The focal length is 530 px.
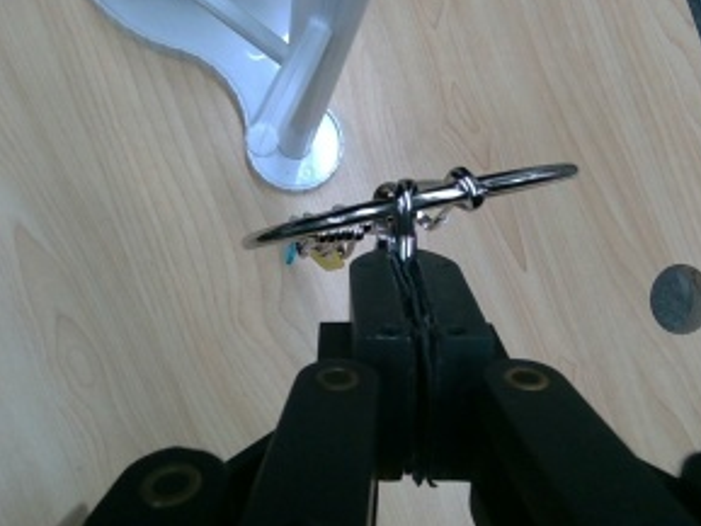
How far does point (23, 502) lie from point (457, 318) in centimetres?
32.0

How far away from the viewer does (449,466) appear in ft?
0.267

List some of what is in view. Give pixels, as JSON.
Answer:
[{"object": "shiny metal key ring", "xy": [411, 207]}]

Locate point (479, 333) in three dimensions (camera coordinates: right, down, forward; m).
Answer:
(0.020, 0.011, 0.081)

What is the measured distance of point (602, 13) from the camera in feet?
1.176

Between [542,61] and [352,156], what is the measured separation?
14.6 centimetres

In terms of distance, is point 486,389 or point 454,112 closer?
point 486,389

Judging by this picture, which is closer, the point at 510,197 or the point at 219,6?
the point at 219,6

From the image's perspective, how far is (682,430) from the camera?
368 mm

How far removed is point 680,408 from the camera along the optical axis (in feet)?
1.208

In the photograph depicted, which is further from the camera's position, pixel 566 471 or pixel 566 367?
pixel 566 367

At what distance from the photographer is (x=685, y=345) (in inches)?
14.52

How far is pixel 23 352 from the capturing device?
0.298 meters

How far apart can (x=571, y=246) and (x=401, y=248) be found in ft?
0.900

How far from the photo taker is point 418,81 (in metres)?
0.337

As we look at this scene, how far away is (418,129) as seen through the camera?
33.7 cm

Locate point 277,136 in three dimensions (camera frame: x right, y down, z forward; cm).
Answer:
(-4.2, -7.3, 30.4)

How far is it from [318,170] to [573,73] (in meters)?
0.189
